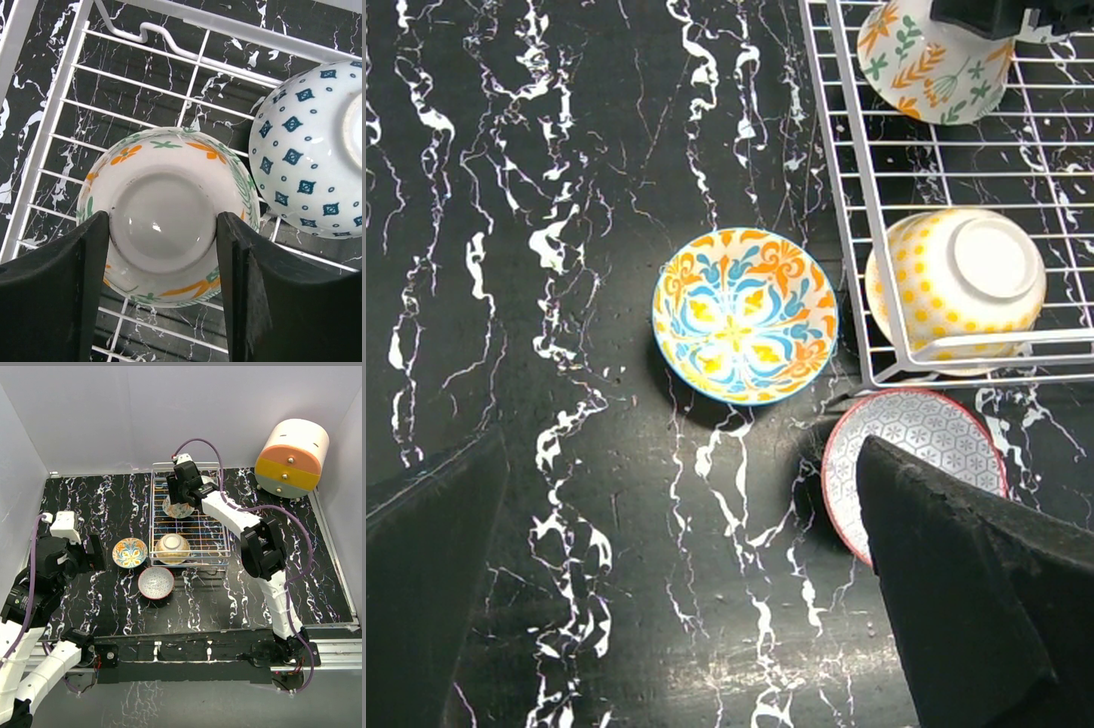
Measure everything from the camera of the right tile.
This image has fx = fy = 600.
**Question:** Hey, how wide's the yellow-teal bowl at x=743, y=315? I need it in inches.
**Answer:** 4.8 in

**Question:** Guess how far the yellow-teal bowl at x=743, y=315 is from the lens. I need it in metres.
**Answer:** 0.429 m

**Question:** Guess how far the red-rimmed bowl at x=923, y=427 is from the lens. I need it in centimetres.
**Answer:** 39.9 cm

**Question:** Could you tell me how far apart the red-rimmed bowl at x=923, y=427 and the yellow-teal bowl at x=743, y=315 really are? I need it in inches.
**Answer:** 5.7 in

